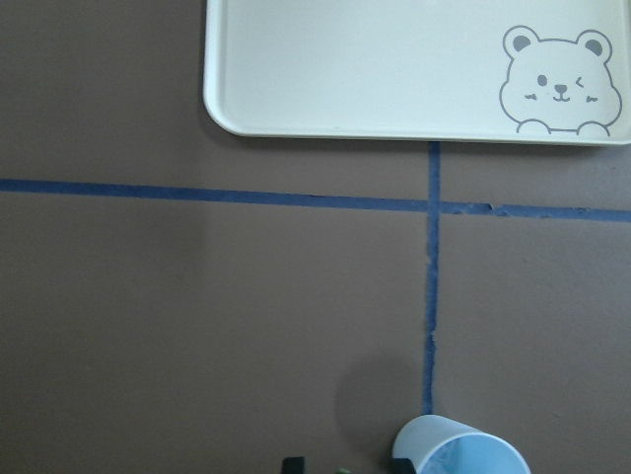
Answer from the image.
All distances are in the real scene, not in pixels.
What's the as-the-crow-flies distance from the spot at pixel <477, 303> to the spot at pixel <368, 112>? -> 18.1 centimeters.
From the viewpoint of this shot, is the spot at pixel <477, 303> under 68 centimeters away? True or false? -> True.
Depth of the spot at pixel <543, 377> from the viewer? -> 36.9 centimeters.
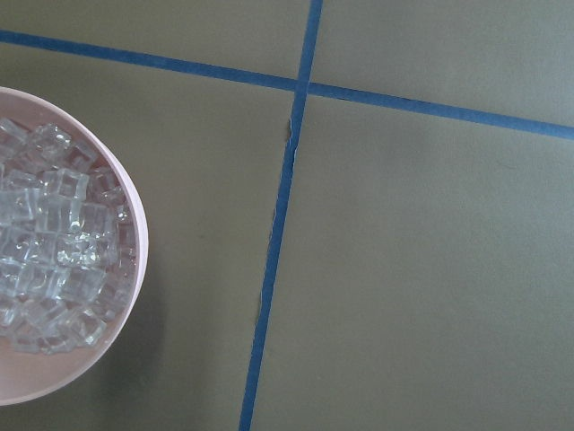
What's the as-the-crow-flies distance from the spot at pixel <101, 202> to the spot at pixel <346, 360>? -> 23.6 centimeters.
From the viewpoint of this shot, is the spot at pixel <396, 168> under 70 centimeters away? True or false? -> True.
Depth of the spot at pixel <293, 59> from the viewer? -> 34.8 centimeters.
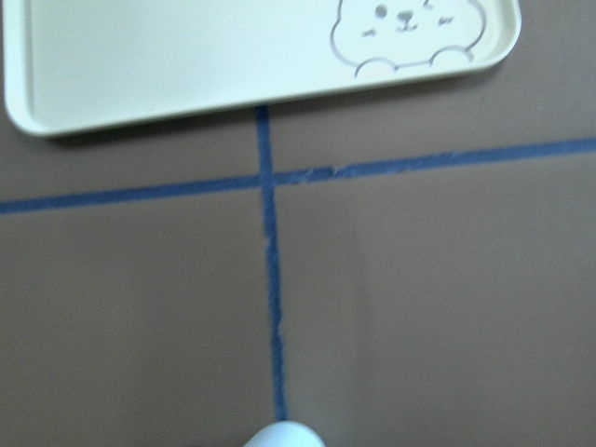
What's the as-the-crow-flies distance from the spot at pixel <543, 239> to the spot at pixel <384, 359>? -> 13.6 centimeters.
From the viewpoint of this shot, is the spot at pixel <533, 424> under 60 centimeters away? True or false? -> True.
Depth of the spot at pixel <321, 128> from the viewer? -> 31.5 centimeters.
